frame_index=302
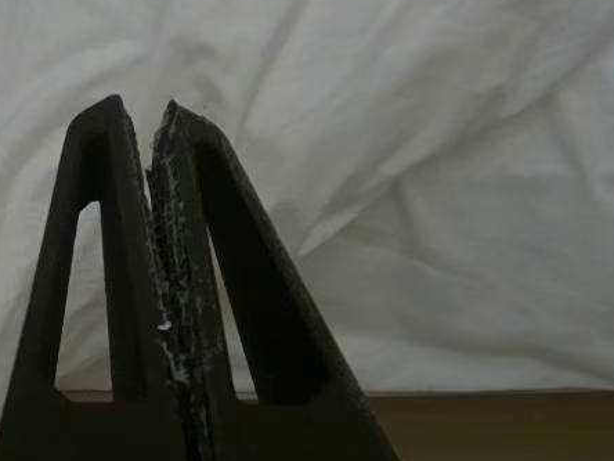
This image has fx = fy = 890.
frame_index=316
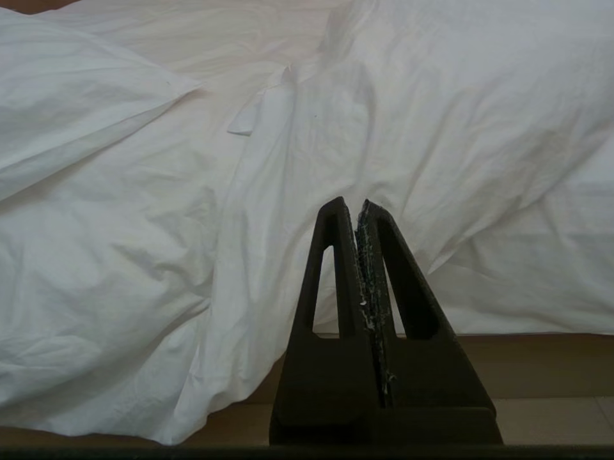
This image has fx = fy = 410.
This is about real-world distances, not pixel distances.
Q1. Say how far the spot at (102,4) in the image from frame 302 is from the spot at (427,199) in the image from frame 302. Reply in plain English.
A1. The segment joining the spot at (102,4) in the image from frame 302 and the spot at (427,199) in the image from frame 302 has a length of 20.9 cm.

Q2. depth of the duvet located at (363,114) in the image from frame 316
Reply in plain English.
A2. The camera is separated from the duvet located at (363,114) in the image from frame 316 by 40.0 cm.

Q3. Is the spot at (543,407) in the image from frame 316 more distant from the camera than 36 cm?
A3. yep

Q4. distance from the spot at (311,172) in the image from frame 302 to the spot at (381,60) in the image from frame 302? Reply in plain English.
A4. Measured in 3D, the distance from the spot at (311,172) in the image from frame 302 to the spot at (381,60) in the image from frame 302 is 5.8 cm.

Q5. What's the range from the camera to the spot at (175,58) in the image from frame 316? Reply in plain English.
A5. In camera coordinates, the spot at (175,58) in the image from frame 316 has a depth of 69.9 cm.

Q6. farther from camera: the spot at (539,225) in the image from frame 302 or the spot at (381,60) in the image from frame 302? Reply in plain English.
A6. Comparing the spot at (381,60) in the image from frame 302 and the spot at (539,225) in the image from frame 302, the more distant object is the spot at (539,225) in the image from frame 302.

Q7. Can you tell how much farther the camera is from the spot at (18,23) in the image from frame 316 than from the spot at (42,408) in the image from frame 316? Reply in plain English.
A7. The distance from the camera to the spot at (18,23) in the image from frame 316 exceeds that to the spot at (42,408) in the image from frame 316 by 9.7 cm.

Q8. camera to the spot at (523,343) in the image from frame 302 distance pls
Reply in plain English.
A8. The range from the camera to the spot at (523,343) in the image from frame 302 is 58.4 cm.

